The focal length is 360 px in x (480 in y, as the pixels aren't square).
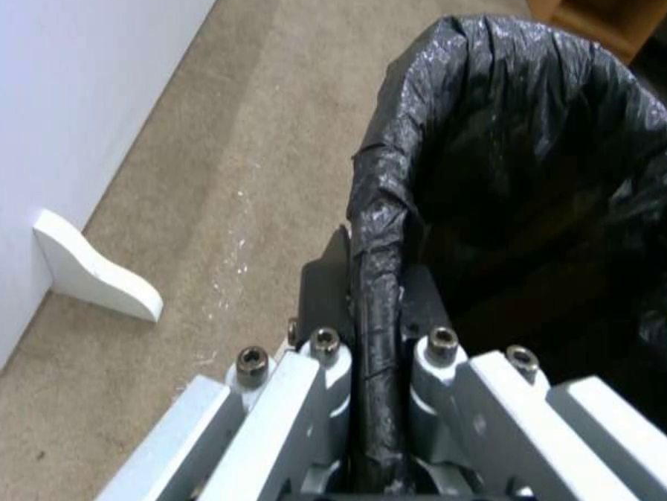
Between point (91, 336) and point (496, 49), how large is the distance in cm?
52.2

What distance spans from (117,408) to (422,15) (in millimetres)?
1229

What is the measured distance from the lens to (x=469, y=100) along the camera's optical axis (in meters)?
0.14

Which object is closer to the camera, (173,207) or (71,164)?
(71,164)

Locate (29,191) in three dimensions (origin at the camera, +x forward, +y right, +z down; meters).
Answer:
(0.391, -0.334, -0.048)

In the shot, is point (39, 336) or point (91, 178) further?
point (91, 178)

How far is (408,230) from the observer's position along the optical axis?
0.11 m

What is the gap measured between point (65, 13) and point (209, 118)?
1.068 feet

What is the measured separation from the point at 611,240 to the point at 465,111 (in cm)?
11.3

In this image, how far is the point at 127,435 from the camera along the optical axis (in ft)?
1.40

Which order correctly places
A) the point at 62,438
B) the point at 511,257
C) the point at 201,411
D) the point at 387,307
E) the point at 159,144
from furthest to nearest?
the point at 159,144 > the point at 62,438 > the point at 511,257 > the point at 387,307 > the point at 201,411

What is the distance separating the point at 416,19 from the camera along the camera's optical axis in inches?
47.09

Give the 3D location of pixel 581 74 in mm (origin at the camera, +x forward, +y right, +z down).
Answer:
(154, 104, -56)

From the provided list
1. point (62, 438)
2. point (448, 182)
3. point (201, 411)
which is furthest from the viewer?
point (62, 438)

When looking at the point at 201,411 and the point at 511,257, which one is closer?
the point at 201,411

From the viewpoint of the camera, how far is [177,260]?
1.820 feet

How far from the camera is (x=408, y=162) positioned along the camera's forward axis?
0.11 meters

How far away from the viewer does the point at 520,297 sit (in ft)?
0.70

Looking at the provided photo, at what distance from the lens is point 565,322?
0.699 ft

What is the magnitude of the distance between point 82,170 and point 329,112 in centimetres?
51.1

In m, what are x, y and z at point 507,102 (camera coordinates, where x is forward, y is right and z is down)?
(0.145, 0.069, -0.044)

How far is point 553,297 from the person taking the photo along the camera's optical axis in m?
0.21

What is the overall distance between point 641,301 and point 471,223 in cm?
10.2
